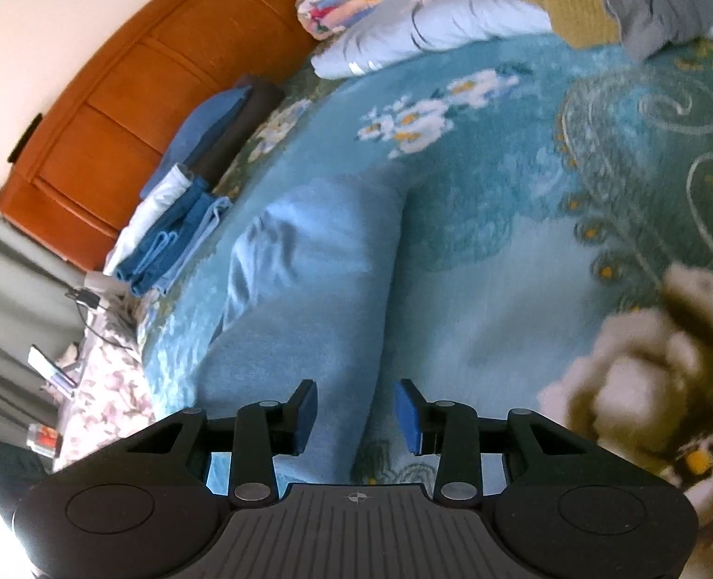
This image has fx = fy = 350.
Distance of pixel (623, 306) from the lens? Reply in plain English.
I'd estimate 12.9 cm.
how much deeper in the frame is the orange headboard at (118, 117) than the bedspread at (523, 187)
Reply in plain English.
My estimate is 55.1 cm.
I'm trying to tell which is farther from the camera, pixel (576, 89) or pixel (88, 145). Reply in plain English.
Farther: pixel (88, 145)
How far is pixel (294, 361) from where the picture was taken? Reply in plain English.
The camera is 18.3 cm from pixel (294, 361).
